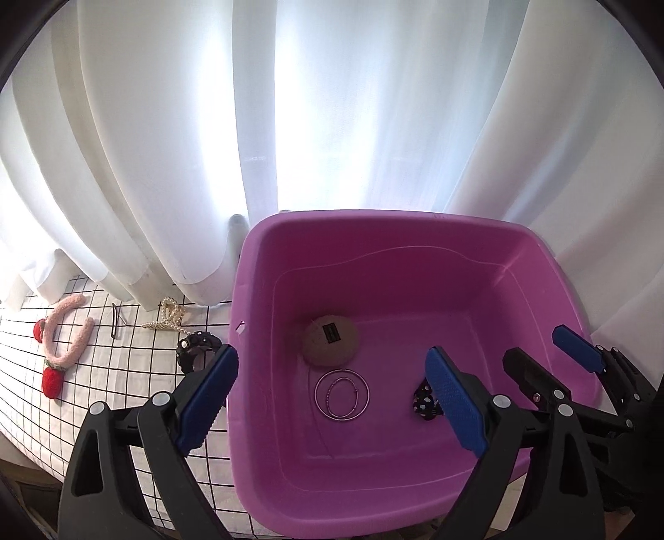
Based on this photo, what's the distance between the purple plastic tub at (257, 266) and the grid-patterned table at (125, 374)? A string stretched from the purple plastic tub at (257, 266) to the grid-patterned table at (125, 374) would measure 321 mm.
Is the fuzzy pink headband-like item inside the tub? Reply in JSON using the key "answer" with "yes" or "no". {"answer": "no"}
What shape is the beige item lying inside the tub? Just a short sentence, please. It is round, like a flat disc.
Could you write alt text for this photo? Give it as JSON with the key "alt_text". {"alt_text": "A purple plastic tub holding a few small accessories, on a grid-patterned cloth in front of white curtains, with dark robotic grippers in the foreground."}
Which has more distance from the camera: the spot at pixel (302, 284) or the purple plastic tub at (257, 266)? Of the purple plastic tub at (257, 266) and the spot at pixel (302, 284), the one with the larger depth is the spot at pixel (302, 284).
Estimate the distance between the camera and the grid-patterned table at (125, 374). The depth of the grid-patterned table at (125, 374) is 279 mm.
